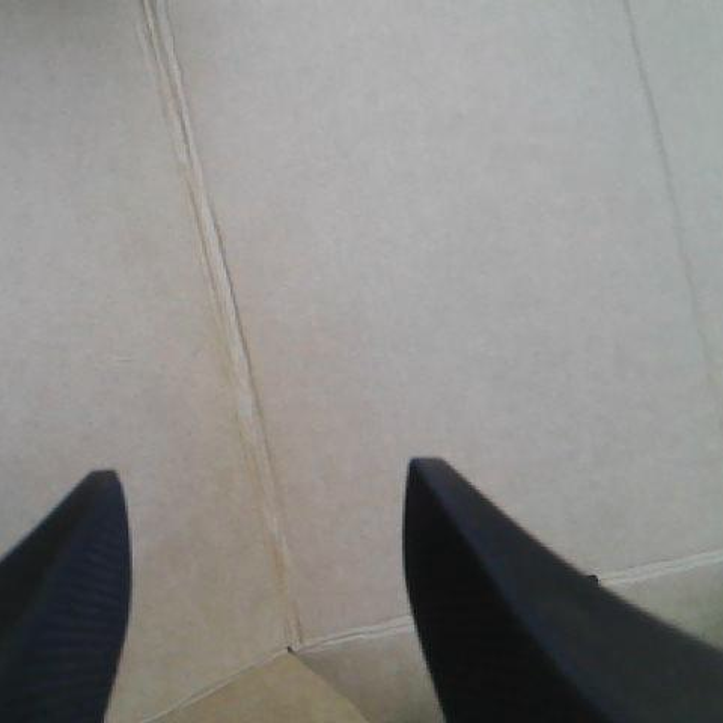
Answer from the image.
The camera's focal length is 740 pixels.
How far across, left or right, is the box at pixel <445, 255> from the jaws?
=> right 7.2 centimeters
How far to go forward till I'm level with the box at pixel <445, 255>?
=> about 17.5 centimeters
